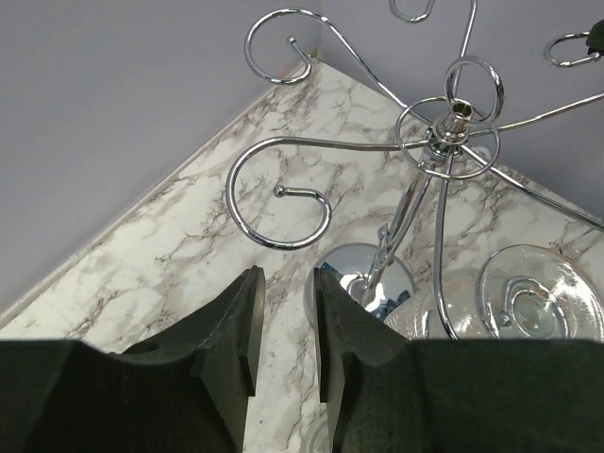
The spot at (247, 210) nearer to the lens than the spot at (297, 340)?
no
The spot at (117, 187) nearer to the lens than the spot at (380, 138)?
yes
Give me the depth of the spot at (539, 231). Roughly is fine.
~21 inches
At what distance from the camera does the spot at (223, 67) appear? Roughly is fine.
~21 inches
How far apart are the spot at (380, 138) and the spot at (539, 231) in real space, point to point? Roughly is fine.
~11 inches
Estimate the distance from the camera to the spot at (195, 136). Roughly is fine.
~23 inches
Roughly how far is the spot at (223, 67) from the spot at (297, 340) in the actual scene? Roughly is fine.
~16 inches
